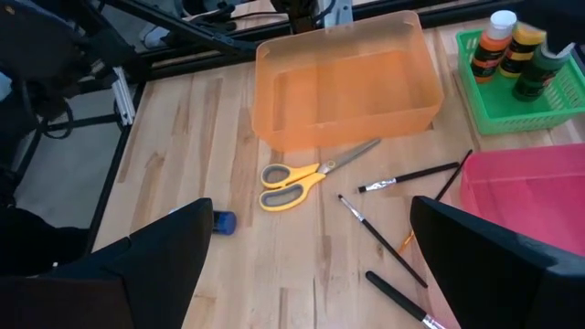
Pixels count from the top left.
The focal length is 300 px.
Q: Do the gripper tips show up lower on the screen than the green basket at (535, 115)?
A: Yes.
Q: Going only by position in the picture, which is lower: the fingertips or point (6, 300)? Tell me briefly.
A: Point (6, 300) is lower in the picture.
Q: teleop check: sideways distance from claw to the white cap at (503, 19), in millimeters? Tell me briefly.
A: 244 mm to the right, more or less.
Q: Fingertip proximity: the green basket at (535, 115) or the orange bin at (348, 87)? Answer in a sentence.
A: Closest is the green basket.
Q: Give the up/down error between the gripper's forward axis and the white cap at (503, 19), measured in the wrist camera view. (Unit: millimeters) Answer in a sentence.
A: It's 91 mm up.
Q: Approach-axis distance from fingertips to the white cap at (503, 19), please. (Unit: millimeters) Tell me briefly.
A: 297 mm in the pointing direction.
